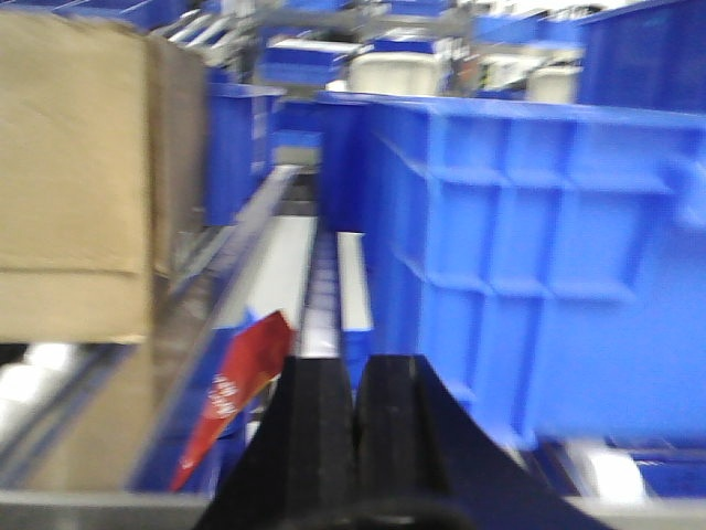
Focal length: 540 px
**In this picture, how far from the camera is the spot at (627, 169)?
[A] 45 cm [B] 12 cm [C] 24 cm [D] 84 cm**
[C] 24 cm

**camera to the spot at (546, 466) distance pls
[A] 31 cm [B] 63 cm**
[A] 31 cm

**From the camera's point of view, is the spot at (410, 197) or the spot at (73, 222) farther away?
[A] the spot at (73, 222) [B] the spot at (410, 197)**
[A] the spot at (73, 222)

**Would you say the spot at (596, 424) lies more than 20 cm from where the camera is?
[A] No [B] Yes**
[B] Yes

**How far away from the viewer does the spot at (174, 73) sit?
[A] 18 cm [B] 39 cm [C] 9 cm [D] 82 cm**
[B] 39 cm

